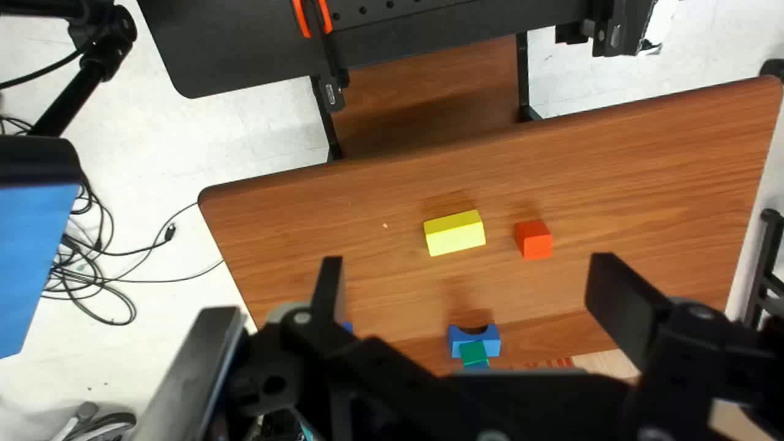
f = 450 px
the yellow block range from camera: 0.477 m
pixel of the red cube: (535, 240)
table in view: Y
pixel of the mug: not found
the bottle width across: bottle not found
